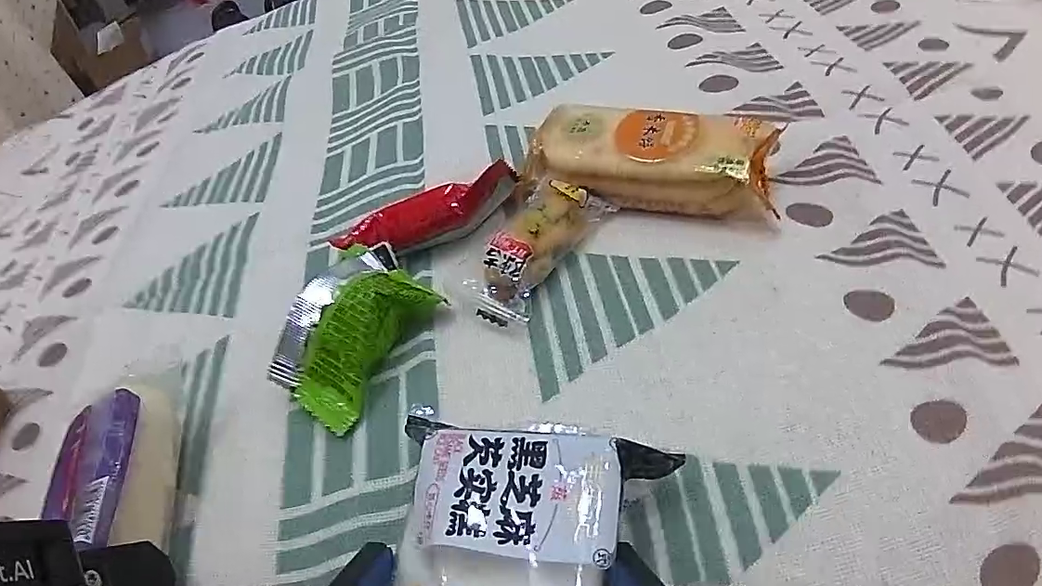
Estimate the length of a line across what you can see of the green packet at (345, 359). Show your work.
Actual span ≈ 5.4 cm
Edge pixels: (307, 411), (408, 274)
Span in the image = √((408 - 307)² + (411 - 274)²) = 170 px
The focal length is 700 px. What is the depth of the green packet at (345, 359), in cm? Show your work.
Distance from the camera = focal length · actual span / span in the image = 700 · 5.4 / 170 = 22.2 cm
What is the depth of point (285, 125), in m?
0.363
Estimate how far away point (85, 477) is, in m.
0.173
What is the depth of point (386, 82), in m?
0.359
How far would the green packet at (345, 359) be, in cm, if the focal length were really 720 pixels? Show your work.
Distance from the camera = focal length · actual span / span in the image = 720 · 5.4 / 170 = 22.9 cm
